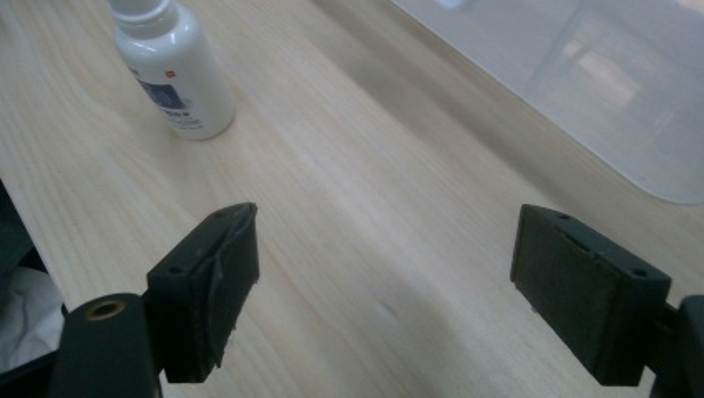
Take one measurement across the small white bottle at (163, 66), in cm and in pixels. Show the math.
Physical size ≈ 2.8 cm
Edges: (138, 79), (207, 45)
Apparent size = sqrt((207 - 138)^2 + (79 - 45)^2) = 77 px
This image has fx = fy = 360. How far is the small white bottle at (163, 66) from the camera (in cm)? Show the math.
Distance = focal length * physical size / apparent size = 360 * 2.8 / 77 = 13.1 cm
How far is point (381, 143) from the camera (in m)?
0.171
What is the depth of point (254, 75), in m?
0.188
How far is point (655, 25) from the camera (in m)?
0.184
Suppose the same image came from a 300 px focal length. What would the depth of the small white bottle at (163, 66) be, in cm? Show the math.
Distance = focal length * physical size / apparent size = 300 * 2.8 / 77 = 10.9 cm
